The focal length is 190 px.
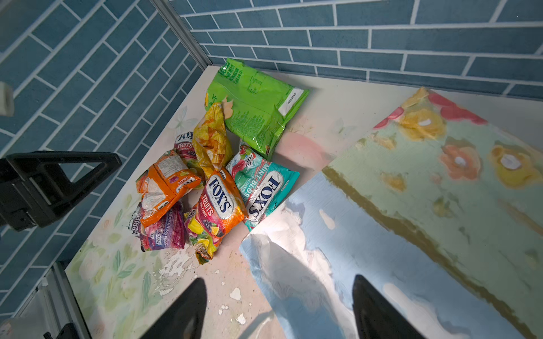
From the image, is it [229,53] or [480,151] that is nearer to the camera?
[480,151]

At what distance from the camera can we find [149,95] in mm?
588

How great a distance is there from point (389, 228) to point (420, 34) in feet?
1.024

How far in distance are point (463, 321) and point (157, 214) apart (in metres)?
0.441

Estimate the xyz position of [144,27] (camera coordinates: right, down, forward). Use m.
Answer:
(-0.363, -0.387, 0.524)

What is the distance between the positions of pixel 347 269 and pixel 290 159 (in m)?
0.254

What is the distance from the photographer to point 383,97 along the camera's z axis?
0.370 m

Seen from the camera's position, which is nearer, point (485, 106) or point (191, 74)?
point (485, 106)

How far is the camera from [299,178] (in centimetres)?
37.0

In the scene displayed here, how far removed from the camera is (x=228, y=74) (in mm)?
403

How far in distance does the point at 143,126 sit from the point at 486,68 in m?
0.804

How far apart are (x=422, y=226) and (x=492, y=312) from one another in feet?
0.201

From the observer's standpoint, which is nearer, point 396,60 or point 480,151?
point 480,151

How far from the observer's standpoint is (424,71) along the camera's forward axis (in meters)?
0.339

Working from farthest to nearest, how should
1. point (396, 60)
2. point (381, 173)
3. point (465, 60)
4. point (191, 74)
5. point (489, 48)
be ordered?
point (191, 74) > point (396, 60) > point (465, 60) > point (489, 48) > point (381, 173)

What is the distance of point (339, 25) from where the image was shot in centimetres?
34.9

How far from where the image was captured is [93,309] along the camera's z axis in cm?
43.2

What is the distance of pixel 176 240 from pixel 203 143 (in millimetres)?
190

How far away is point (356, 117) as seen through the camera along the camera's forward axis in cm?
37.5

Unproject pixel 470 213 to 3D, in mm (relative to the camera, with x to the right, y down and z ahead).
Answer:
(157, 27, 154)

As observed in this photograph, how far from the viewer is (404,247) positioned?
0.157 metres

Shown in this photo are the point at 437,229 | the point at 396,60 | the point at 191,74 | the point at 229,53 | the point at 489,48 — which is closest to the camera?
the point at 437,229

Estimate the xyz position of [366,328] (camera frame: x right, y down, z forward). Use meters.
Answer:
(0.038, 0.059, 0.080)
